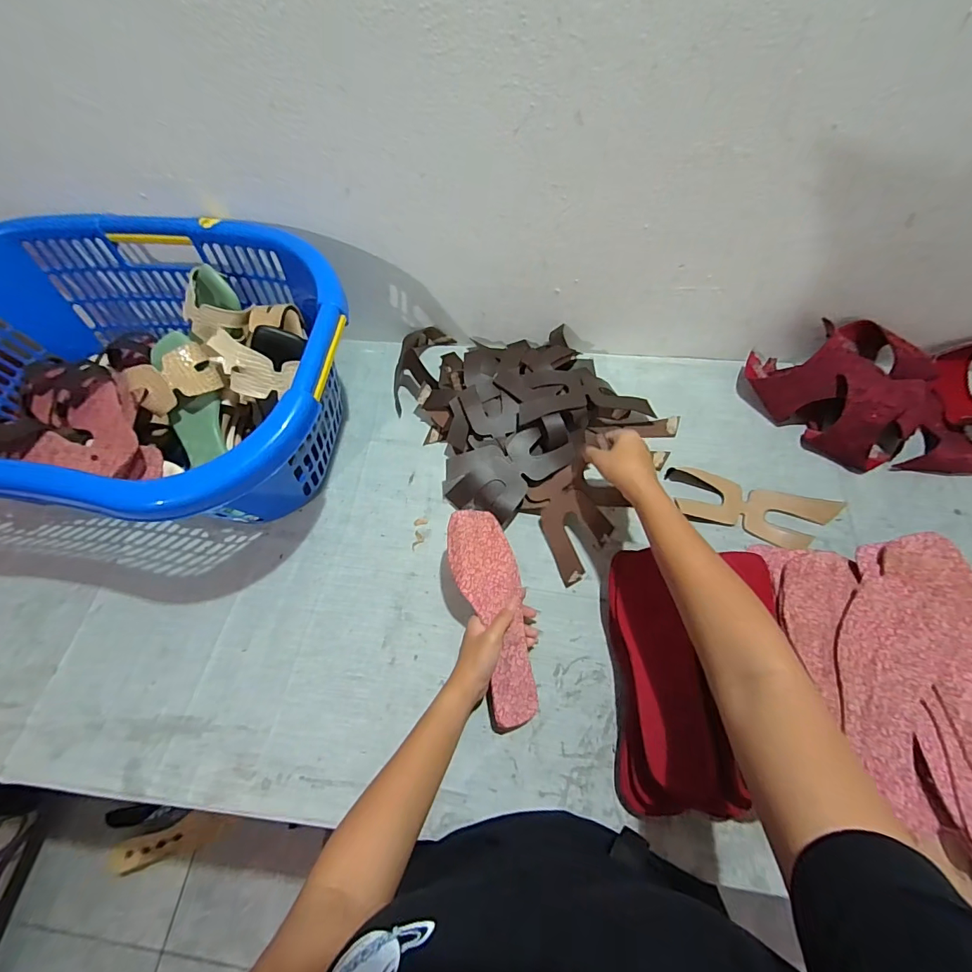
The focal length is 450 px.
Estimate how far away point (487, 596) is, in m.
0.514
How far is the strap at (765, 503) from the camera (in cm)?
60.7
